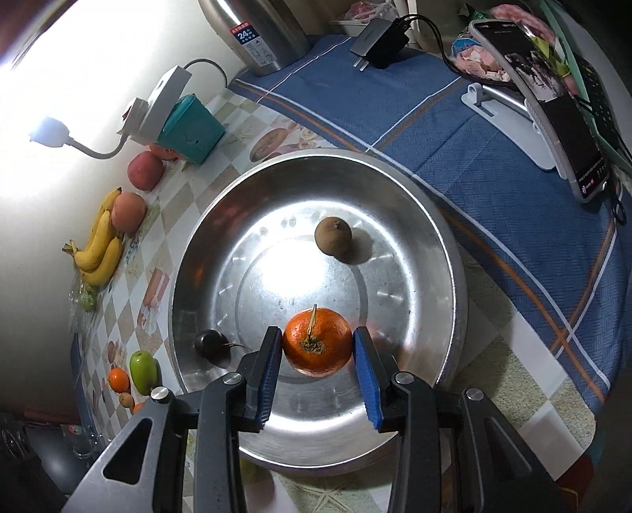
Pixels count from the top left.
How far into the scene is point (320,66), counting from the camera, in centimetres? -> around 26.0 cm
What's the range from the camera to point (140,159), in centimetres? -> around 32.1 cm
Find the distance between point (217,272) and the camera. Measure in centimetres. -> around 21.9 cm
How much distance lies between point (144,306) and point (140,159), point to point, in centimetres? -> around 26.9 cm
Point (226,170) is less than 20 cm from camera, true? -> no
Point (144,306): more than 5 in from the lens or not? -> yes
